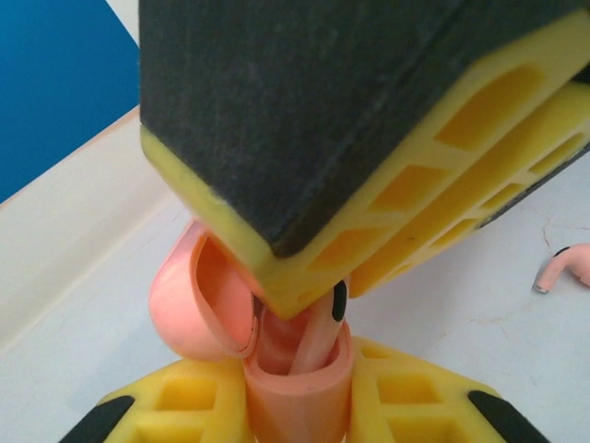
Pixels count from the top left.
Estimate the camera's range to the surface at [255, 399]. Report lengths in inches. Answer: I'd say 2.6 in.
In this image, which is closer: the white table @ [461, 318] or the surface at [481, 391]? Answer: The surface at [481, 391] is closest.
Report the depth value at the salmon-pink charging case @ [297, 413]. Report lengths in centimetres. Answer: I'd estimate 6.5 cm.
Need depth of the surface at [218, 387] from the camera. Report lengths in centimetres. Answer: Approximately 6.8 cm.
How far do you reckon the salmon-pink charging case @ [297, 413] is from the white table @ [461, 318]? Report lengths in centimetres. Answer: That's roughly 15.4 cm.
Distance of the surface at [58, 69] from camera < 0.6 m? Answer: yes
